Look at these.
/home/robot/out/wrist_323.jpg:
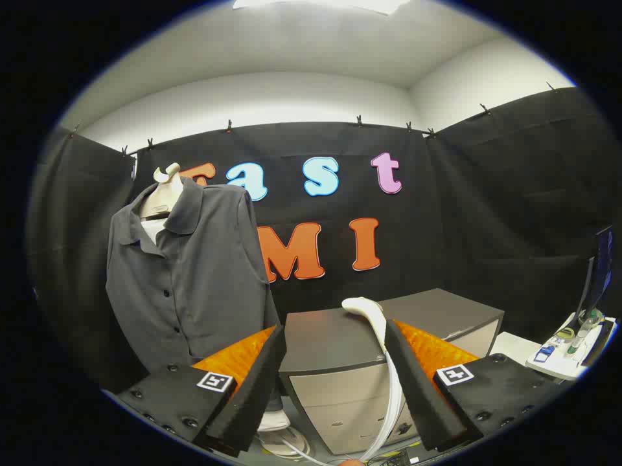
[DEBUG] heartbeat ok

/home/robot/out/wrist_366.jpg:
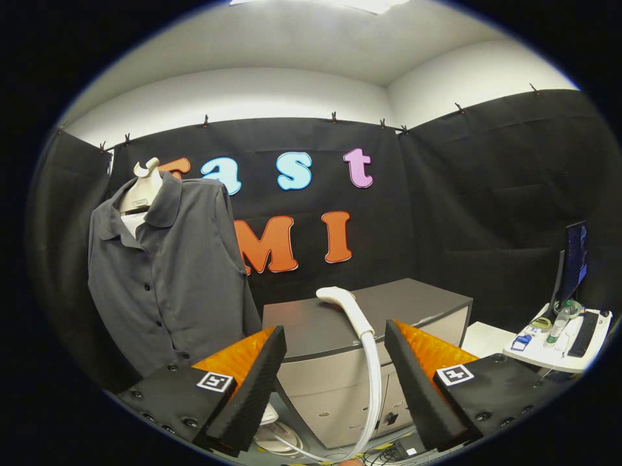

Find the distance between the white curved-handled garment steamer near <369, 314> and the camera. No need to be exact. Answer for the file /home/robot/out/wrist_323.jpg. 48 centimeters
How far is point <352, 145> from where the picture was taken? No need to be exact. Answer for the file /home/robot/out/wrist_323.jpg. 129 centimeters
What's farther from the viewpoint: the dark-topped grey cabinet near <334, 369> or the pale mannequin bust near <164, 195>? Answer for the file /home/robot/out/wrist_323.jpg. the pale mannequin bust
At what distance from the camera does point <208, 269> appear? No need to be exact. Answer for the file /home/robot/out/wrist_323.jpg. 42 centimeters
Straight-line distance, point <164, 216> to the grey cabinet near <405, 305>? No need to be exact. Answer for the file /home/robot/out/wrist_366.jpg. 67 centimeters
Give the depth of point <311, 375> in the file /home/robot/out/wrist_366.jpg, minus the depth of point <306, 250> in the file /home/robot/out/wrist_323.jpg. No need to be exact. -80 centimeters
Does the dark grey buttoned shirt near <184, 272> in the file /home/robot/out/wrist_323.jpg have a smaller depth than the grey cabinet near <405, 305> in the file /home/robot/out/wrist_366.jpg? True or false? true
